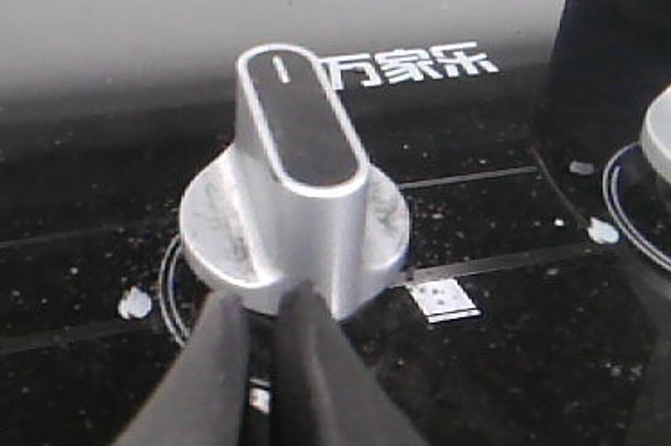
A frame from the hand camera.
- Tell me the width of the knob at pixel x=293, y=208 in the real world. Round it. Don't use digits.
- Four centimetres.
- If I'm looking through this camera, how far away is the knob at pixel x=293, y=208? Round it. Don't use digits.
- Thirteen centimetres.
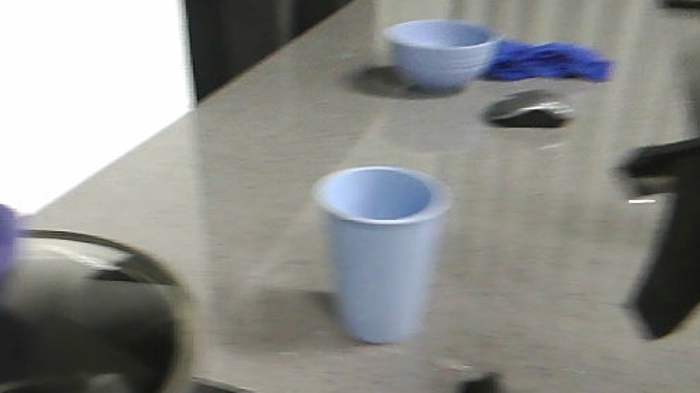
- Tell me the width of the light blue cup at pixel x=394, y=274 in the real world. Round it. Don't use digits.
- Seven centimetres.
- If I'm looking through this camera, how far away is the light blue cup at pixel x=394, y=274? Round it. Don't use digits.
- Forty-five centimetres.
